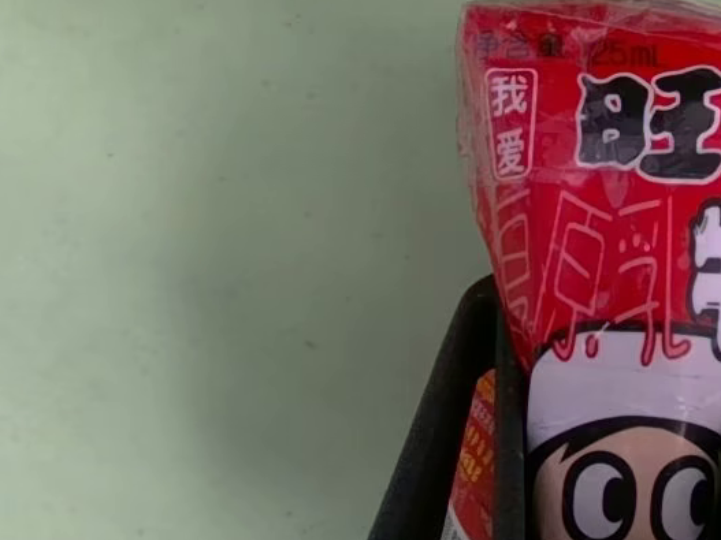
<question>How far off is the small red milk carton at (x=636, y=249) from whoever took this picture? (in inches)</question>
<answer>3.4 inches from the camera.</answer>
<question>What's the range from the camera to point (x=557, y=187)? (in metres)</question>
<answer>0.088 metres, roughly.</answer>
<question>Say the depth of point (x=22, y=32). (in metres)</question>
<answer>0.149 metres or so.</answer>
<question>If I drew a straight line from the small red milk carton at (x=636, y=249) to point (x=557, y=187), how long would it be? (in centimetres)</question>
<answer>1.0 centimetres</answer>
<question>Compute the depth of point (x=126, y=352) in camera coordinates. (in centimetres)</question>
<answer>I'd estimate 14.7 centimetres.</answer>
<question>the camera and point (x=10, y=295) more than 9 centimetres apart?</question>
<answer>Yep.</answer>
